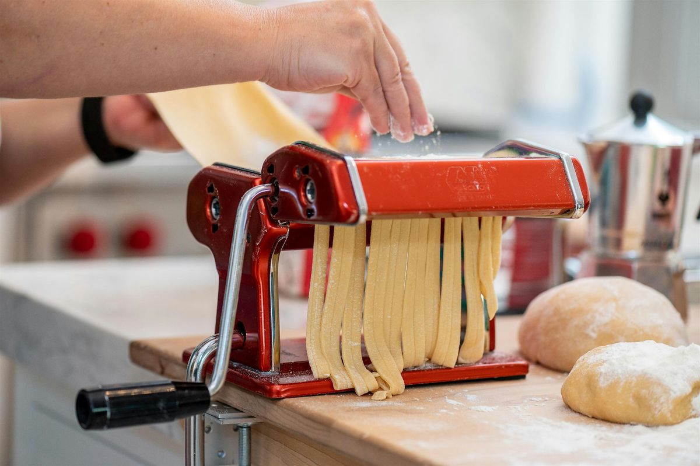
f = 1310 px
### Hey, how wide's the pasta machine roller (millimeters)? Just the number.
161

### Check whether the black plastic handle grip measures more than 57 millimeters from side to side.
Nope.

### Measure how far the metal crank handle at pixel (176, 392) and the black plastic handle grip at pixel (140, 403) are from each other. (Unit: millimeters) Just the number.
23

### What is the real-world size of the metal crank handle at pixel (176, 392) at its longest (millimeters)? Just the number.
159

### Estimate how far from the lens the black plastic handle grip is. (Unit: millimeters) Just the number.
734

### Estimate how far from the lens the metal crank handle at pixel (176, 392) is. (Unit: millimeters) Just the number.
746

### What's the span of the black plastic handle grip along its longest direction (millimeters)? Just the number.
75

